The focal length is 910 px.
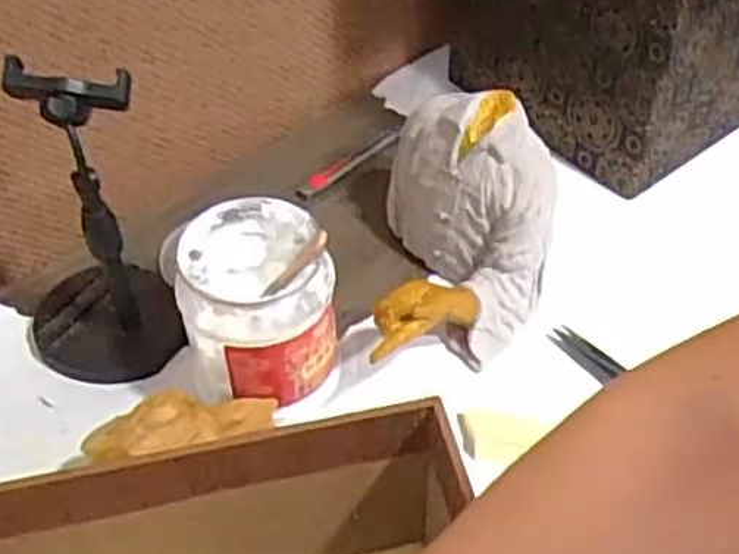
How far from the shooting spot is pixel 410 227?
2.625ft

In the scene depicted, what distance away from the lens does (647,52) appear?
77.1cm

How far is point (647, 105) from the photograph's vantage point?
0.822m

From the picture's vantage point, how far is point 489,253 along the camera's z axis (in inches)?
29.10

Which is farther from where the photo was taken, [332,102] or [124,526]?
[332,102]

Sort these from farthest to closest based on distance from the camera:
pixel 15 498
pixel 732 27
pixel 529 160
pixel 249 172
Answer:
pixel 249 172
pixel 732 27
pixel 529 160
pixel 15 498

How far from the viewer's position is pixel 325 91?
38.87 inches

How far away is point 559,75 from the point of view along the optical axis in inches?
33.52

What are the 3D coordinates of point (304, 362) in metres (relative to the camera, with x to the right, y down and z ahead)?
(-0.047, 0.062, 0.661)

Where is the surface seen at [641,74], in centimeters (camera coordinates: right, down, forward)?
(24.1, -18.0, 79.9)

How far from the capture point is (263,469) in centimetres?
47.7

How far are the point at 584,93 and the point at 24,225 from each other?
1.753 ft

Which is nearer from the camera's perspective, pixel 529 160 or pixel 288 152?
pixel 529 160

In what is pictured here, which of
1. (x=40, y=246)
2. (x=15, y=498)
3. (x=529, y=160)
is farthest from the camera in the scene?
(x=40, y=246)

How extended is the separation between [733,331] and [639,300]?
724 millimetres

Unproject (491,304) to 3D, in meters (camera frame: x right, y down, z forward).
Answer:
(0.096, 0.022, 0.715)

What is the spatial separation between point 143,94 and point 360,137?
257mm

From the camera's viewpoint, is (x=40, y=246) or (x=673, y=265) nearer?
(x=40, y=246)

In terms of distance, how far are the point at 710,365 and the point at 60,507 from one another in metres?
0.331

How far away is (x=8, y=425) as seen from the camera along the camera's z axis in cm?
71.8

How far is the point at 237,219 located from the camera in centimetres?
68.5

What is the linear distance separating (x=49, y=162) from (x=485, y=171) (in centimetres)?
39.6

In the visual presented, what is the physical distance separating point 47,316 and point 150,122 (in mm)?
216
